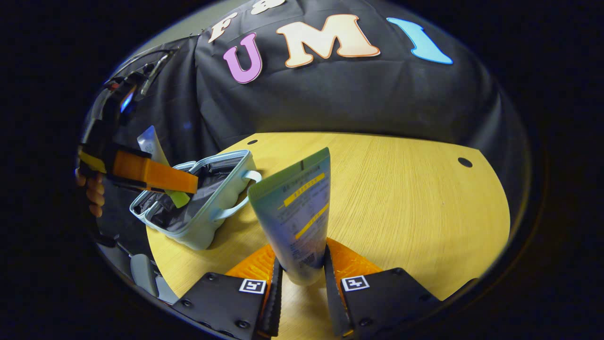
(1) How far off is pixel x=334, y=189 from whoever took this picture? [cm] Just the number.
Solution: 31.1
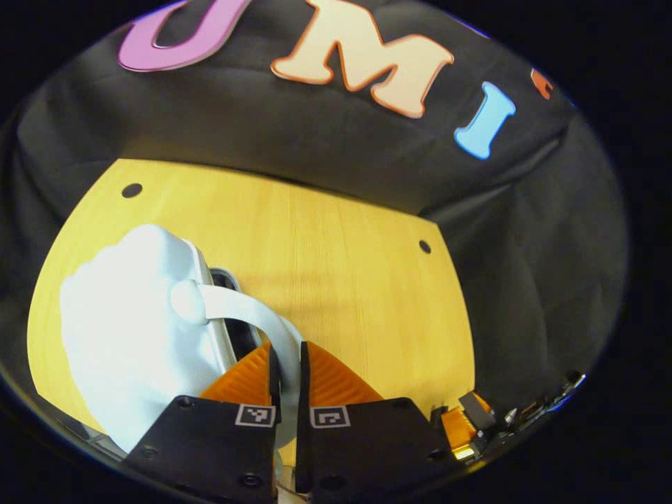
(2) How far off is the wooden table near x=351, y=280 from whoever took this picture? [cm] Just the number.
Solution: 48.6
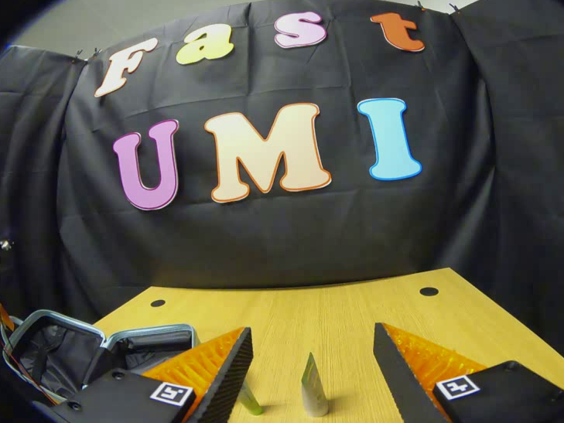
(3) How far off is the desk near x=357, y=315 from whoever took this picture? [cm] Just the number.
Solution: 56.8
